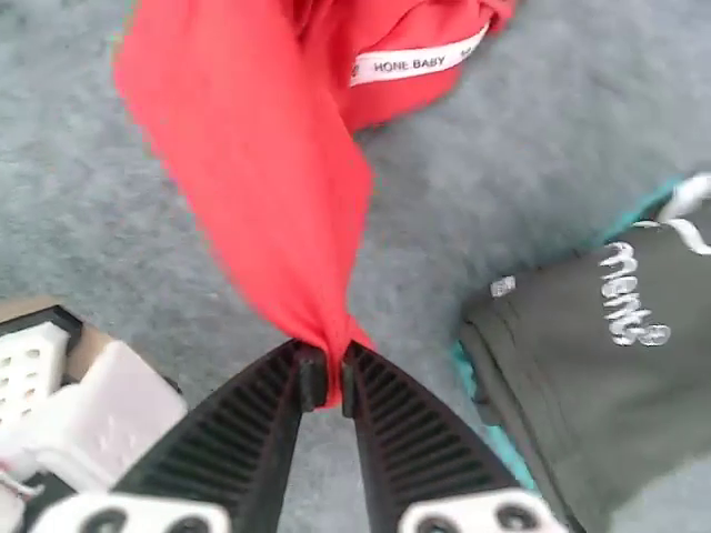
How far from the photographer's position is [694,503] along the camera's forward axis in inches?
13.92

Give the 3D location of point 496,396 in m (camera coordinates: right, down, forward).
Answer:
(0.060, 0.060, 0.232)

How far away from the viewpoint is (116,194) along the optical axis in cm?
20.4

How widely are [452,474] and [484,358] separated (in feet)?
0.483

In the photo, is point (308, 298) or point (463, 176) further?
point (463, 176)

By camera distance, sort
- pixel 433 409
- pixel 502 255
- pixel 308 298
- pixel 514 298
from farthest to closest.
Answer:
pixel 502 255 > pixel 514 298 > pixel 308 298 > pixel 433 409

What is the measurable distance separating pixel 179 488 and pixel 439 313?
190 millimetres

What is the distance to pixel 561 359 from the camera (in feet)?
0.783

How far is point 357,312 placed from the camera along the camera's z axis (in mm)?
246

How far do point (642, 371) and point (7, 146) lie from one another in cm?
30.1

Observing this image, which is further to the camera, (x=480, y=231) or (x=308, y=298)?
(x=480, y=231)

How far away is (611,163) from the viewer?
0.259 metres

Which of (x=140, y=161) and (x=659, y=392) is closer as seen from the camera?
(x=140, y=161)

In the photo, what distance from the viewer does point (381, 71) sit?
0.213m

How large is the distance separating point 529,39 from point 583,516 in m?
0.233

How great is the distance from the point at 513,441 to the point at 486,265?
0.086m

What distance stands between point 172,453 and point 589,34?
0.813ft

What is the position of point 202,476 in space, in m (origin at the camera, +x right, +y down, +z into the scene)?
(-0.027, 0.035, 0.083)

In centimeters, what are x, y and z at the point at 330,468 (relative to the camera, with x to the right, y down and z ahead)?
(-1.9, 10.6, 26.5)

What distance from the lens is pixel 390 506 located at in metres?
0.080

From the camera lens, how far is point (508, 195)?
9.81 inches

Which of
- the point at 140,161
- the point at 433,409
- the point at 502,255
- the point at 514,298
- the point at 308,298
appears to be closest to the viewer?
the point at 433,409

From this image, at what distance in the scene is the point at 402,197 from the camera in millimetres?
236
